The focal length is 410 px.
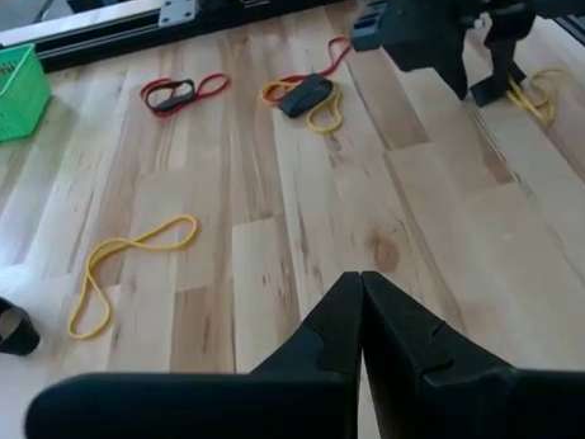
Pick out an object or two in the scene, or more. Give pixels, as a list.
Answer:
- red band [215,91]
- small black band [6,324]

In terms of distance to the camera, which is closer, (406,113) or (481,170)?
(481,170)

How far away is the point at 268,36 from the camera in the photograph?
517 millimetres

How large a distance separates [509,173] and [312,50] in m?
0.275

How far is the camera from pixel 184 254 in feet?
1.063

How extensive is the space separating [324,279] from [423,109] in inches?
7.64

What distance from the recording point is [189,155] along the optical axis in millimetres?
401

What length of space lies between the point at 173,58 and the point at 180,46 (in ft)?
0.094

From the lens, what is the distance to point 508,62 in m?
0.312

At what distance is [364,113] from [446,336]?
0.341 m

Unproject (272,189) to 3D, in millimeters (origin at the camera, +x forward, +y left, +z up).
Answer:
(347, 16, 25)

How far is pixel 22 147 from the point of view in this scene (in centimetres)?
47.2

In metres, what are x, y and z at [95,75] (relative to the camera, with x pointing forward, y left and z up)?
(0.546, 0.251, 0.185)

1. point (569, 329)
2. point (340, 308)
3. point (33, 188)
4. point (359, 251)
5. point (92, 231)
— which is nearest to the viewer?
point (340, 308)

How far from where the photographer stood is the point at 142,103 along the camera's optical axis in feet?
1.570

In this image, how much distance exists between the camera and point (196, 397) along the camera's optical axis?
0.115 feet

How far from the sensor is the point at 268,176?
35.8 centimetres

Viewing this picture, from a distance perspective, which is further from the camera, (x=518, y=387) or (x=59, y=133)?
(x=59, y=133)
